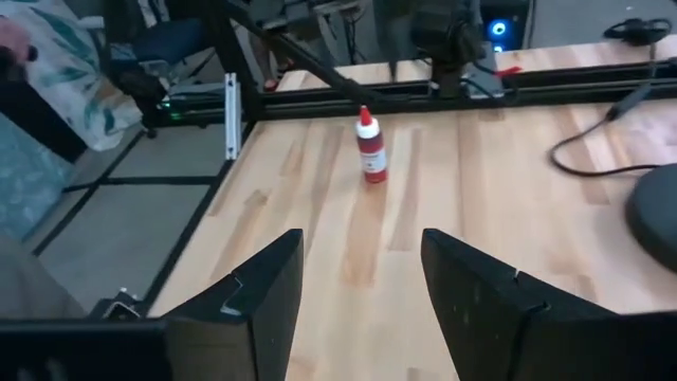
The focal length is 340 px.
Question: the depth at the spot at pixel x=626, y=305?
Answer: 32.2 centimeters.

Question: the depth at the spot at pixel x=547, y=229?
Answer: 39.4 centimeters.

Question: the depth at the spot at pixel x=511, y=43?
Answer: 173.5 centimeters.

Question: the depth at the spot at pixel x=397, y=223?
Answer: 44.5 centimeters.

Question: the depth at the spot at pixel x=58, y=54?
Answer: 222.2 centimeters.

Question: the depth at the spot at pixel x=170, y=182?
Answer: 200.8 centimeters.

